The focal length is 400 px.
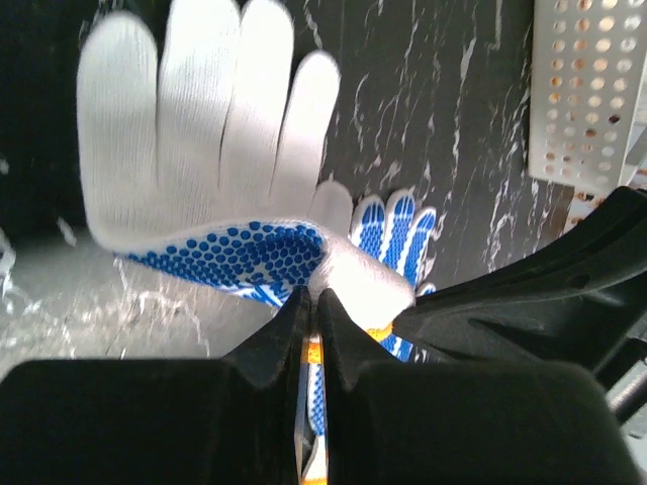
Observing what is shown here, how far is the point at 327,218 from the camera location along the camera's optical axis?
0.21m

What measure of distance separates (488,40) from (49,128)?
289 millimetres

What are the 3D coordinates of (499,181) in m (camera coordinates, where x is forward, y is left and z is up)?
(0.376, -0.176, 0.062)

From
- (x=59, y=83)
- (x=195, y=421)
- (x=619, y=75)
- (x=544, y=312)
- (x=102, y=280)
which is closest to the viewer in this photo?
(x=195, y=421)

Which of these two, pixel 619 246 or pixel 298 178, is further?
pixel 298 178

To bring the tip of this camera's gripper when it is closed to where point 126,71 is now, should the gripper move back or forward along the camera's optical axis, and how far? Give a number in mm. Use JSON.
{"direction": "back", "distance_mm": 19}

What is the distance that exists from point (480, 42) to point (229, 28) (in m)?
0.21

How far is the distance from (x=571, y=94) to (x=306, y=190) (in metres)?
0.28

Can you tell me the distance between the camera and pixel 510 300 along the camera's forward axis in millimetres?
168

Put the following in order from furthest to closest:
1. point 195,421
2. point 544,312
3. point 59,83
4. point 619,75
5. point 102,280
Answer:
1. point 619,75
2. point 544,312
3. point 102,280
4. point 59,83
5. point 195,421

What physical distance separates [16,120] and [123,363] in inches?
4.74

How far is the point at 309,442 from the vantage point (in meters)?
0.28

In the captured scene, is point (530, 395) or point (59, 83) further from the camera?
point (59, 83)

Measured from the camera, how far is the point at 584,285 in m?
0.15

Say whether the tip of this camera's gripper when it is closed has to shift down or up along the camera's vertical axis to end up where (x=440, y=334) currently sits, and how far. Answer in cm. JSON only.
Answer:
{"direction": "down", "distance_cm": 2.3}

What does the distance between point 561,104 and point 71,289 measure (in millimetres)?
390

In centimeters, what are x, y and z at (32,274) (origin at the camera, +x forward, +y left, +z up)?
(13.3, 9.6, -1.0)

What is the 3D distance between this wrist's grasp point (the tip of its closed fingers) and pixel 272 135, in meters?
0.08

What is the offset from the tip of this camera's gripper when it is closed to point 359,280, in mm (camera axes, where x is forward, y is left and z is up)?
(11, -18, 5)

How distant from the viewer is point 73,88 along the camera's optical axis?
12.5 cm

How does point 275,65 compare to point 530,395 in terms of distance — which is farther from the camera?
point 275,65

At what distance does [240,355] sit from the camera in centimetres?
8.3

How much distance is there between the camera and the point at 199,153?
0.507 feet

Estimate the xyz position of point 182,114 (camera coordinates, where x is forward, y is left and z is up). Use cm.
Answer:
(14.6, 4.9, 4.9)

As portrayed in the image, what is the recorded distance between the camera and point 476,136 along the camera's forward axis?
0.32 metres

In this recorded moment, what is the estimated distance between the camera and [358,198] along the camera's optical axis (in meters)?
0.24

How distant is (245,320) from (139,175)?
9.6 centimetres
